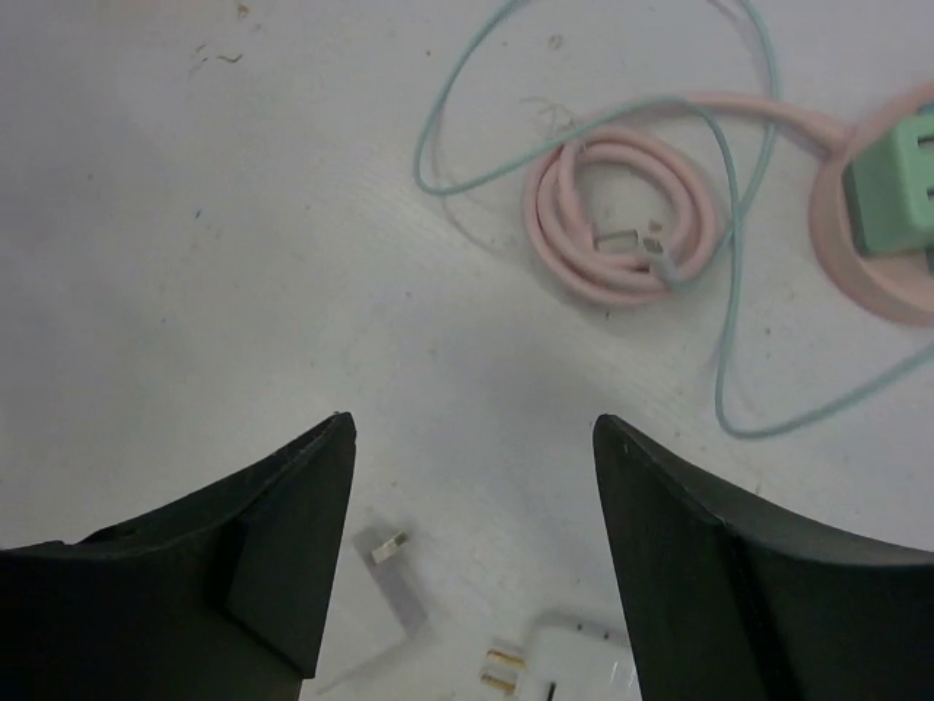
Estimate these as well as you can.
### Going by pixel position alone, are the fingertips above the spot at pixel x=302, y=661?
Yes.

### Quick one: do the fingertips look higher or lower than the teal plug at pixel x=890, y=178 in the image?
Lower.

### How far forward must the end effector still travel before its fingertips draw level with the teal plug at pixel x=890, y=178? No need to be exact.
94mm.

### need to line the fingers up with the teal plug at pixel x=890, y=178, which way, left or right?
Right.

